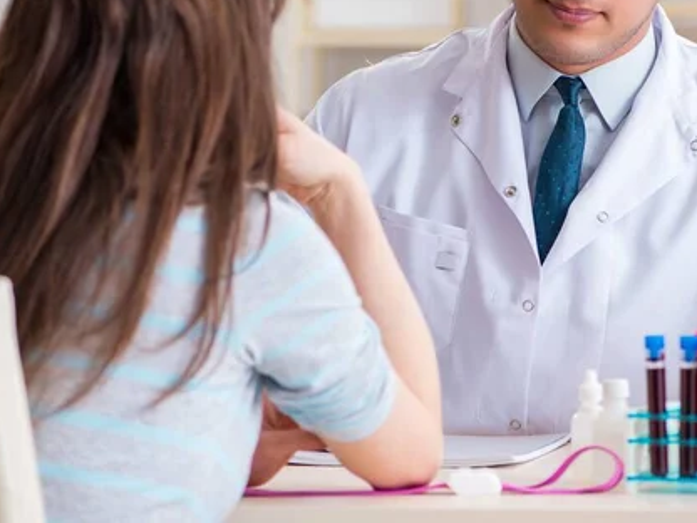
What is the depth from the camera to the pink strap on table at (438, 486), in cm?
154.2
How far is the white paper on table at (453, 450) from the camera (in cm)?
169.1
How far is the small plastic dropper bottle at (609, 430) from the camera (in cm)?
156.4
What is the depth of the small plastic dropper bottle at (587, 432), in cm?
158.2
